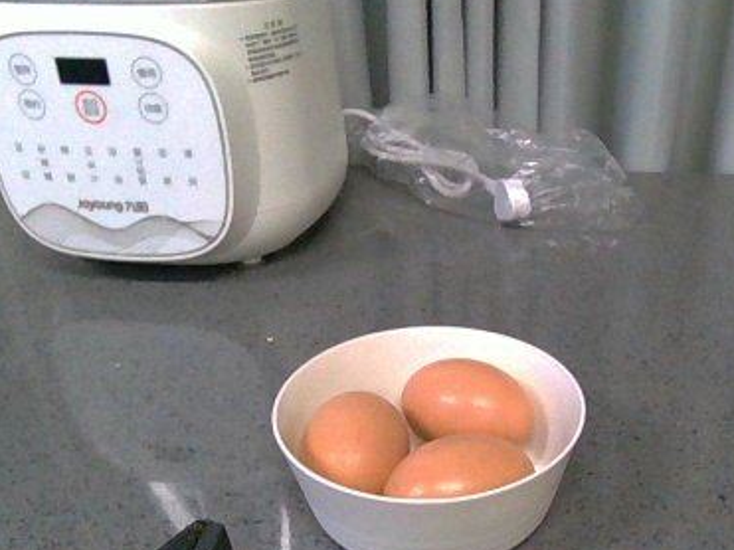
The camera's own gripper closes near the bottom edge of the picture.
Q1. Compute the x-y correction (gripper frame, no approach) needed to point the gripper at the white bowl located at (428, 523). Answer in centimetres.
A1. Left 2.3cm and down 10.6cm.

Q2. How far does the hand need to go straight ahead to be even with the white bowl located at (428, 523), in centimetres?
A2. ~12.4cm.

